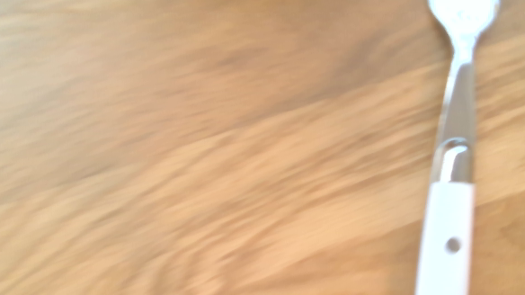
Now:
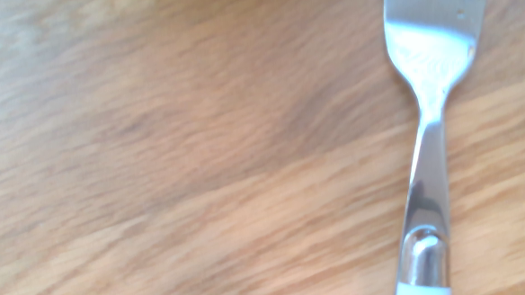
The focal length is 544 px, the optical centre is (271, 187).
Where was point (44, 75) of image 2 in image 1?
[159, 18]
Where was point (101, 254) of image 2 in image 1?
[199, 159]
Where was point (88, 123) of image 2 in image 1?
[192, 56]
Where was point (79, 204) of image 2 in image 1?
[184, 119]
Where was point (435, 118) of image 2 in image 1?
[467, 56]
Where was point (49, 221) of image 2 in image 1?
[161, 132]
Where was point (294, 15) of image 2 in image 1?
out of view
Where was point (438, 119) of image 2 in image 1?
[469, 57]
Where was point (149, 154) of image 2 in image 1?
[238, 81]
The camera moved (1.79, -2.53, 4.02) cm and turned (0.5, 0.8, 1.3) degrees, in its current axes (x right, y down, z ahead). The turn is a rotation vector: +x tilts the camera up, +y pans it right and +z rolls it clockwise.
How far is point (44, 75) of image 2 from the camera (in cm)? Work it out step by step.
In image 1: (159, 18)
Lens distortion: small
Corrected for the turn = (159, 18) rotated by (-0.5, -0.8, -1.3) degrees = (148, 25)
Parallax in x = 148 − 44 = 104 px
Pixels from centre = 148 − 271 = -123 px
Depth = (focal length × move right − pixels from centre × move ahead) ÷ parallax = (544 × 1.79 − (-123) × 4.02) ÷ 104 = (973.76 − (-494.46)) ÷ 104 = 1468.22 ÷ 104 = 14.1 cm
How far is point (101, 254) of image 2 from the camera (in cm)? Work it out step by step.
In image 1: (199, 159)
Lens distortion: small
Corrected for the turn = (199, 159) rotated by (-0.5, -0.8, -1.3) degrees = (191, 165)
Parallax in x = 191 − 101 = 90 px
Pixels from centre = 191 − 271 = -80 px
Depth = (focal length × move right − pixels from centre × move ahead) ÷ parallax = (544 × 1.79 − (-80) × 4.02) ÷ 90 = (973.76 − (-321.6)) ÷ 90 = 1295.36 ÷ 90 = 14.4 cm
